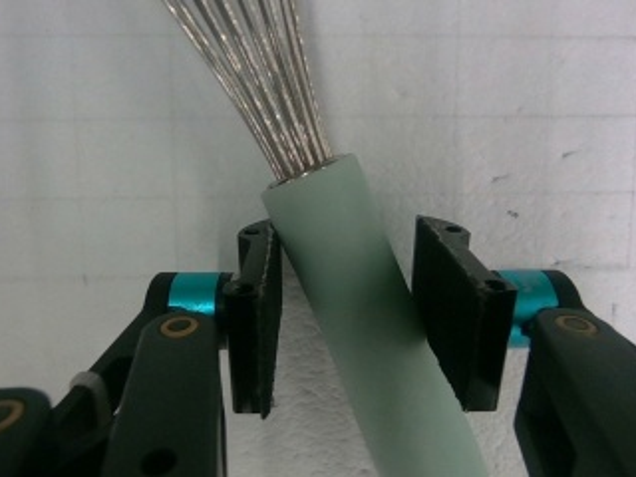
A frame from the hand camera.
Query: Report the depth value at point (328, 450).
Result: 118 mm.
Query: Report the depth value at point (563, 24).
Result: 110 mm.
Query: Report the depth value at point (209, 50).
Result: 93 mm.
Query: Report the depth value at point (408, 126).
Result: 110 mm.
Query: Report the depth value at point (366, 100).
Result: 109 mm.
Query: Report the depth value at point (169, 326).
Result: 61 mm.
